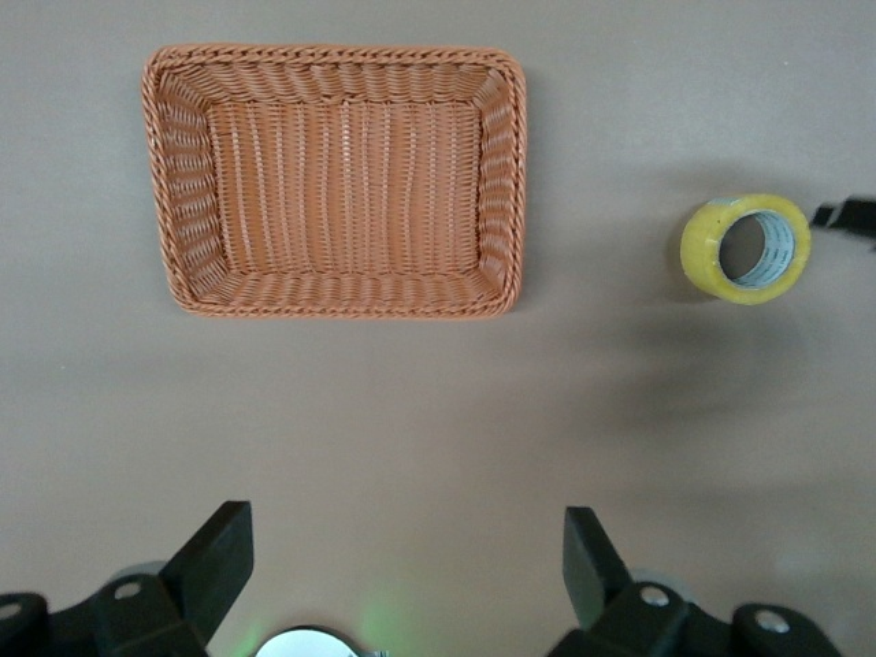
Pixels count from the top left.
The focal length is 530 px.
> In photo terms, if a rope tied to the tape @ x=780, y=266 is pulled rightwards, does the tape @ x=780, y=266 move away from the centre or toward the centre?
away from the centre
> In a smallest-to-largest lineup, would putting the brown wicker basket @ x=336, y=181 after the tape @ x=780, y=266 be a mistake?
no
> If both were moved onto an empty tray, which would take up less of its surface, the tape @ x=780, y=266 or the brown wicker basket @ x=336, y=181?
the tape
